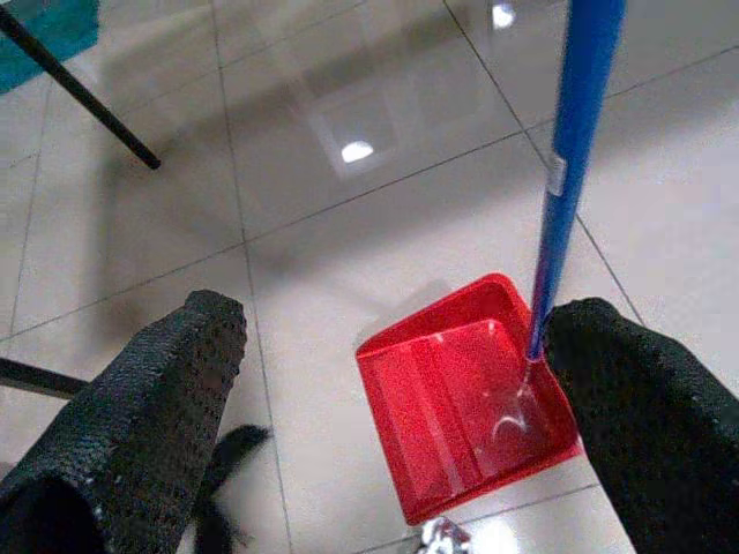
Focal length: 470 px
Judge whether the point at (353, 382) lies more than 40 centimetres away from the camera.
Yes.
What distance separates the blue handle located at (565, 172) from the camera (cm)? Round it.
23 centimetres.
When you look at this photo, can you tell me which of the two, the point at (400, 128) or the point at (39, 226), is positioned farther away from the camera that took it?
The point at (39, 226).
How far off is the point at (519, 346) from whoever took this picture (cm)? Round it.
65 centimetres.
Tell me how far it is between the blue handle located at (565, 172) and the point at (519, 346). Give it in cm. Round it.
46 centimetres.
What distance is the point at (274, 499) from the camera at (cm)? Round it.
68 centimetres.
